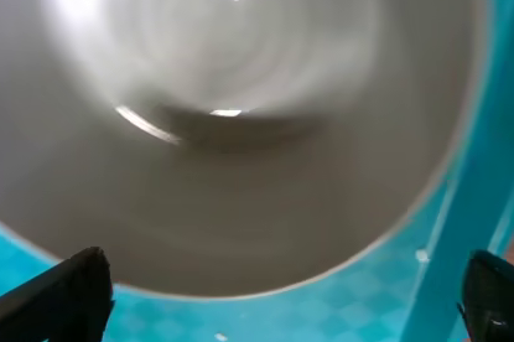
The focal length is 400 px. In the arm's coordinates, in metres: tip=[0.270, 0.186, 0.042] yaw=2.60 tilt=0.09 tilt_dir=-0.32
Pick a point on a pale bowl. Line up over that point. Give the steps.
Pale bowl: at (216, 88)
Where the gripper would land: (296, 168)
Gap right in the picture ≈ -0.026 m
Gap up in the picture ≈ 0.028 m
Picture right, in the arm's axes = (cos(yaw), sin(yaw)) = (cos(2.60), sin(2.60)) = (-0.857, 0.516)
Picture up, in the arm's axes = (-sin(yaw), cos(yaw)) = (-0.516, -0.857)
Move = gap right · picture right + gap up · picture up = -0.026 · (-0.857, 0.516) + 0.028 · (-0.516, -0.857) = (0.008, -0.037) m
Goal = tip + move = (0.270, 0.186) + (0.008, -0.037) = (0.278, 0.149) m
Distance to move = √(0.008² + (-0.037)²) = 0.038 m
Lined up before moving (within 0.02 m)? 0.038 ≥ 0.02, so no
